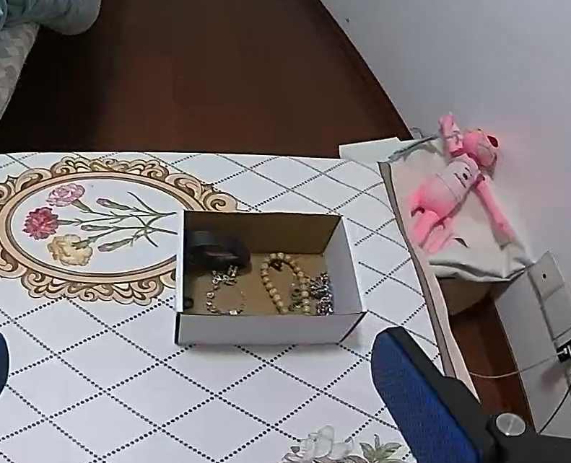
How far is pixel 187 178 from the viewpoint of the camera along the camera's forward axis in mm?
566

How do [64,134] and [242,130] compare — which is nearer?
[64,134]

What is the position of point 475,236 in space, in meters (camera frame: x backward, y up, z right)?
(-0.974, -0.018, 0.448)

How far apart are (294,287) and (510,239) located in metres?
0.675

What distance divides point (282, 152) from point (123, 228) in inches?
34.31

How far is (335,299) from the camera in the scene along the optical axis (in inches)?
19.37

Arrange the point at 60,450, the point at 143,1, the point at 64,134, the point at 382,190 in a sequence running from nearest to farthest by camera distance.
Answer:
1. the point at 60,450
2. the point at 382,190
3. the point at 64,134
4. the point at 143,1

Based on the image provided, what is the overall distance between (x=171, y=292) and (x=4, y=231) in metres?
0.218

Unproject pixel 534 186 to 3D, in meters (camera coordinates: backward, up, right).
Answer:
(-0.880, 0.087, 0.566)

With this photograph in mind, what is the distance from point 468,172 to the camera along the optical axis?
97.1 cm

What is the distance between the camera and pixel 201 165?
585mm

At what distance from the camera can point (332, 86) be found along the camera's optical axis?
1.608m

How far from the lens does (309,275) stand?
0.514 m

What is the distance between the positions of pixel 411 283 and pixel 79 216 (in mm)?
417

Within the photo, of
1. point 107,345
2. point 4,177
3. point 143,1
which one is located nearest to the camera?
point 107,345

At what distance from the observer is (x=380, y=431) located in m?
0.420

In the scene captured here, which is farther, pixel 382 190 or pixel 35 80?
pixel 35 80

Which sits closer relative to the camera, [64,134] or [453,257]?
[453,257]

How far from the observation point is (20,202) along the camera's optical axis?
1.570 feet

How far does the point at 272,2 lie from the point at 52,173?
184.2cm

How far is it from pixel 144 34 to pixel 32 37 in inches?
34.12

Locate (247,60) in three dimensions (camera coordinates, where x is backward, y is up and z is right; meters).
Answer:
(-1.600, 0.650, -0.126)

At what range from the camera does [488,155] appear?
0.951 metres
